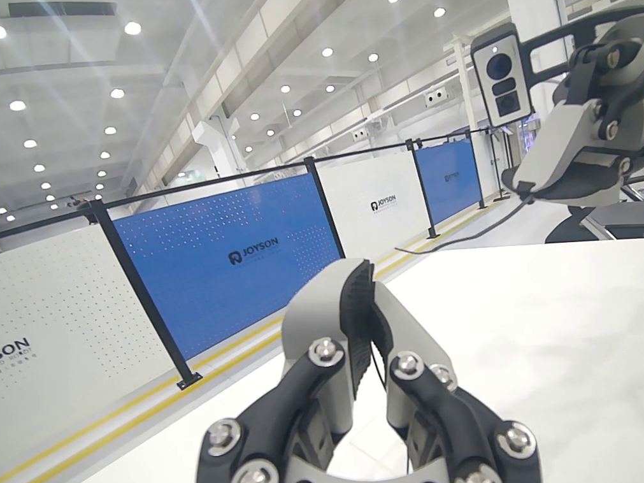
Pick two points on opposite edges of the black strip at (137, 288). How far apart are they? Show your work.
Physical size: about 113.7 cm
Endpoints: (90, 204), (191, 383)
Size in the image = sqrt((191 - 90)^2 + (383 - 204)^2) = 206 px
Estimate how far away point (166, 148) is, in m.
5.86
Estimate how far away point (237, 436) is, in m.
0.07
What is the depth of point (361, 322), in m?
0.12
